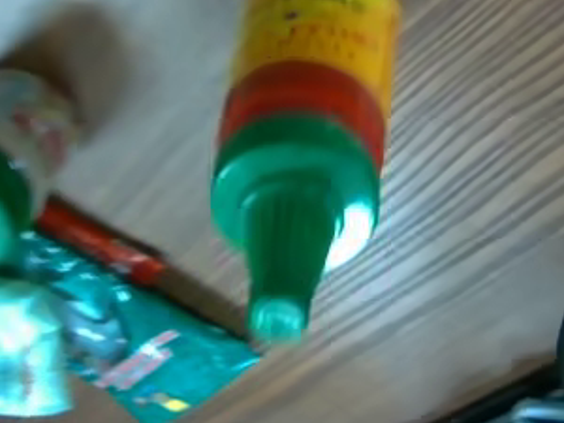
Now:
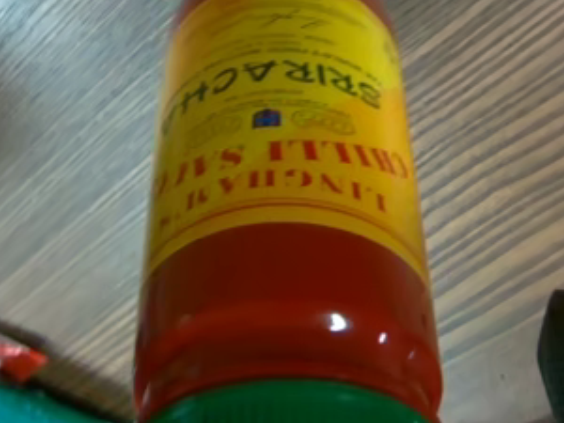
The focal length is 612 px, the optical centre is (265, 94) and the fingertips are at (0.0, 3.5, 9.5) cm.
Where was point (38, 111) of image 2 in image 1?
[155, 64]
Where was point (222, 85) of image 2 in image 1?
[268, 5]
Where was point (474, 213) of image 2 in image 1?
[492, 138]
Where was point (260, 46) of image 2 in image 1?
out of view
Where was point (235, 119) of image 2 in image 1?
[274, 18]
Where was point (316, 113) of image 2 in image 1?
[319, 12]
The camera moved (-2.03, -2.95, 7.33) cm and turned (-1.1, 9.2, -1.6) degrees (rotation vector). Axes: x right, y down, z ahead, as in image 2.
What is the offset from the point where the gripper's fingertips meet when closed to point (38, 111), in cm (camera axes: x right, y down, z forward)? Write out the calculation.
Match in image 1: (155, 64)
Lens distortion: small
Corrected for the turn = (155, 64) rotated by (1.1, -9.2, 1.6) degrees = (51, 46)
Parallax in y = 46 − 111 = -65 px
Pixels from centre = 46 − 94 = -48 px
Depth = (focal length × move down − pixels from centre × move ahead) / parallax = (612 × (-2.95) − (-48) × 7.33) / (-65) = (-1805.4 − (-351.84)) / (-65) = -1453.56 / (-65) = 22.4 cm
Right of the camera = (x − centre x) × depth / focal length = (38 − 265) × 22.4 / 612 = -8.3 cm
Down from the camera = (y − centre y) × depth / focal length = (111 − 94) × 22.4 / 612 = 0.6 cm
From the fingertips = (right, down, depth) − fingertips = (-8.3, 0.6, 22.4) − (0.0, 3.5, 9.5) = (-8.3, -2.9, 12.9) cm
Between the fingers? no
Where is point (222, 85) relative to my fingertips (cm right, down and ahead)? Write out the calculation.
Match in image 1: (268, 5)
Lens distortion: small
Corrected for the turn = (268, 5) rotated by (1.1, -9.2, 1.6) degrees = (172, -9)
Parallax in y = -9 − 85 = -94 px
Pixels from centre = -9 − 94 = -103 px
Depth = (focal length × move down − pixels from centre × move ahead) / parallax = (612 × (-2.95) − (-103) × 7.33) / (-94) = (-1805.4 − (-754.99)) / (-94) = -1050.41 / (-94) = 11.2 cm
Right of the camera = (x − centre x) × depth / focal length = (222 − 265) × 11.2 / 612 = -0.8 cm
Down from the camera = (y − centre y) × depth / focal length = (85 − 94) × 11.2 / 612 = -0.2 cm
From the fingertips = (right, down, depth) − fingertips = (-0.8, -0.2, 11.2) − (0.0, 3.5, 9.5) = (-0.8, -3.7, 1.7) cm
Between the fingers? no
